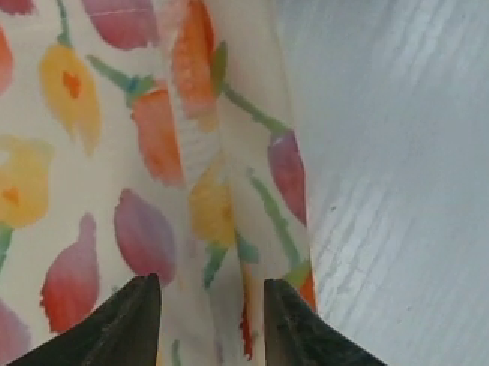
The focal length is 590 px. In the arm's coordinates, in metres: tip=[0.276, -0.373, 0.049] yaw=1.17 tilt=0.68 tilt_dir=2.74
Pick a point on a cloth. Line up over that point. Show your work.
Cloth: at (12, 117)
Where the gripper would land: (212, 261)
Offset right in the picture: about -0.057 m
Offset up in the picture: about 0.042 m
Picture right, in the arm's axes = (cos(yaw), sin(yaw)) = (cos(1.17), sin(1.17)) = (0.390, 0.921)
Picture up, in the arm's axes = (-sin(yaw), cos(yaw)) = (-0.921, 0.390)
Move = offset right * picture right + offset up * picture up = -0.057 * (0.390, 0.921) + 0.042 * (-0.921, 0.390) = (-0.061, -0.036) m
Target = tip + move = (0.276, -0.373) + (-0.061, -0.036) = (0.215, -0.409) m
Distance to move = sqrt((-0.061)^2 + (-0.036)^2) = 0.071 m
Lined up to begin with (within 0.02 m)? 0.071 >= 0.02, so no
